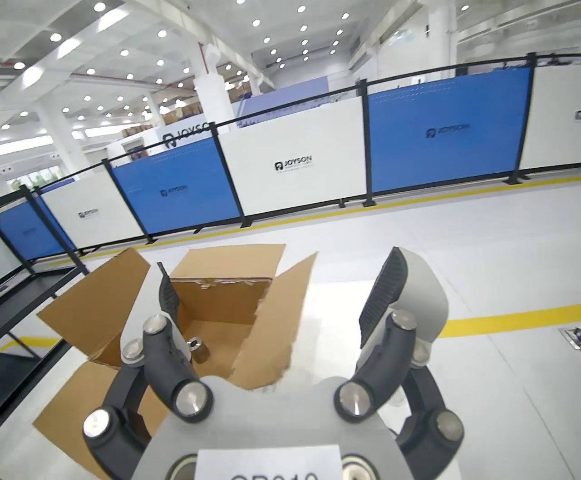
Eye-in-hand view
How far into the scene is the surface at (492, 313), counting from the camera, in m? Tell me briefly. -> 1.07 metres, roughly.
What distance is the surface at (469, 131) from the camera at, in m? Tell me briefly. -> Its depth is about 2.02 metres.
Tell me the distance from the camera to the surface at (269, 149). In m, please. Tell me briefly. -> The camera is 2.33 metres from the surface at (269, 149).
